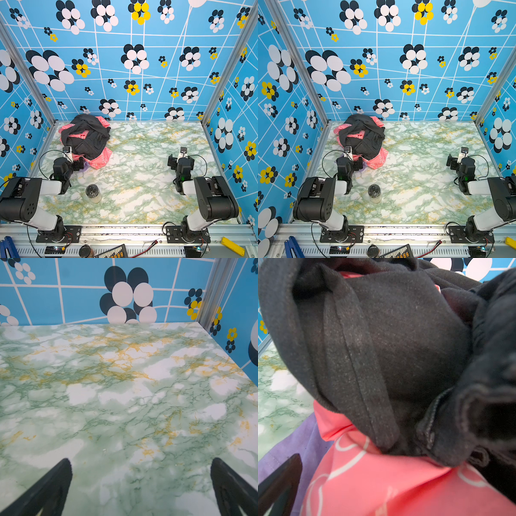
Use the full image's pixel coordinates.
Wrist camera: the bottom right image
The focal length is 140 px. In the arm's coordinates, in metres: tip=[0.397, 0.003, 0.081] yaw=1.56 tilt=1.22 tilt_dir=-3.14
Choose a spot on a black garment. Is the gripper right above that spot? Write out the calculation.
Black garment: at (390, 336)
Where the gripper would land: (370, 484)
Offset right in the image ≈ 0.012 m
Offset up in the image ≈ 0.034 m
Image right, in the arm's axes = (cos(yaw), sin(yaw)) = (cos(1.56), sin(1.56)) = (0.011, 1.000)
Image up, in the arm's axes = (-sin(yaw), cos(yaw)) = (-1.000, 0.011)
Move = offset right × image right + offset up × image up = 0.012 × (0.011, 1.000) + 0.034 × (-1.000, 0.011) = (-0.034, 0.012) m
Target = tip + move = (0.397, 0.003) + (-0.034, 0.012) = (0.363, 0.015) m
Distance to move = √((-0.034)² + 0.012²) = 0.036 m
Lined up (within 0.02 m)? 0.036 ≥ 0.02, so no
